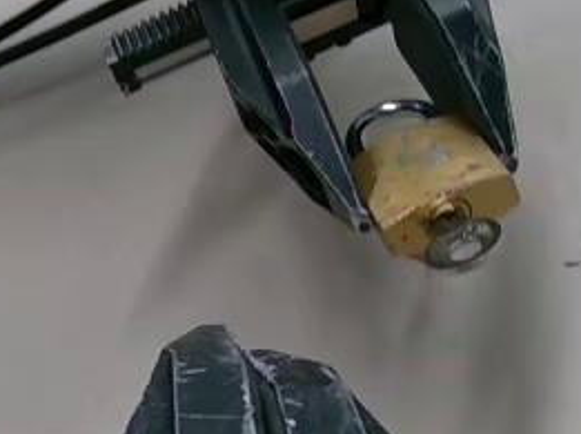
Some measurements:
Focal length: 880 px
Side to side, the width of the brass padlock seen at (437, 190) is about 24 millimetres.
